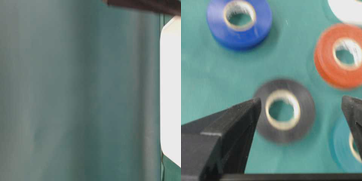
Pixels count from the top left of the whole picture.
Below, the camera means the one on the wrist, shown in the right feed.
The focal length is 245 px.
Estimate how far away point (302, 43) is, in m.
0.305
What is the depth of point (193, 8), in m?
0.300
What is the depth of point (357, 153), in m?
0.262
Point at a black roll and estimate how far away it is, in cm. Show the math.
Pixel: (284, 110)
Opposite edges: (283, 79), (287, 142)
Size in the image = sqrt((287 - 283)**2 + (142 - 79)**2) = 63 px
True size ~ 6.9 cm
Depth = focal length * true size / size in the image = 245 * 6.9 / 63 = 26.8 cm
